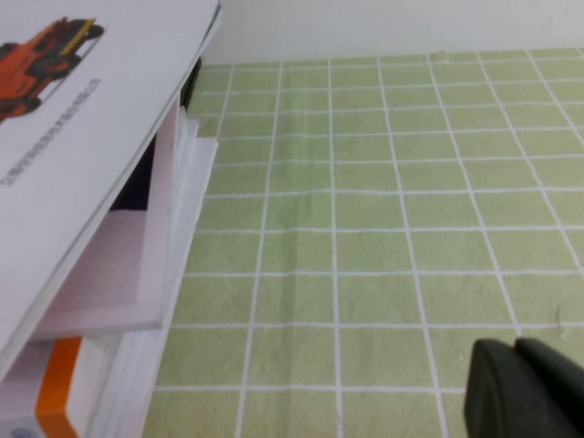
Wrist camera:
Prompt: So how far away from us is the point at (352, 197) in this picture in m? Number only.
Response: 0.399

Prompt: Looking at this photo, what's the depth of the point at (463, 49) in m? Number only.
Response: 0.547

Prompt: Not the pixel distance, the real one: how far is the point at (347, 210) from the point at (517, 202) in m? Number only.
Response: 0.118

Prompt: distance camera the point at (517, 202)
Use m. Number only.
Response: 0.387

